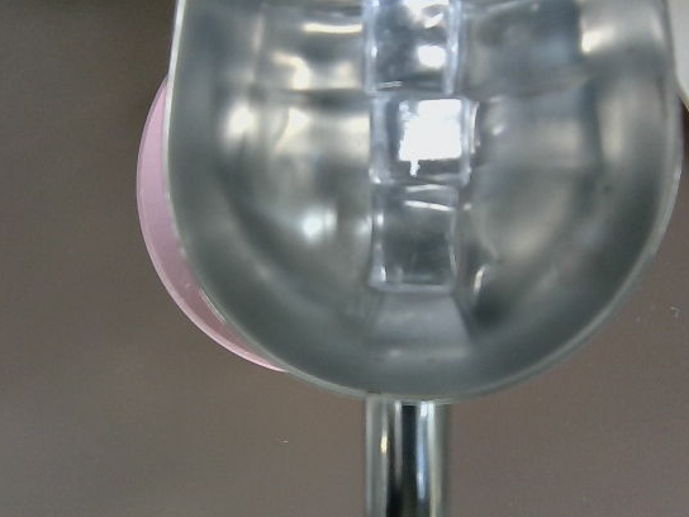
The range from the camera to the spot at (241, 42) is 122 mm.
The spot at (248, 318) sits 113 mm from the camera.
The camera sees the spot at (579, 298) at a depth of 108 mm.
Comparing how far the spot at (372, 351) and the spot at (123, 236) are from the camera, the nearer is the spot at (372, 351).
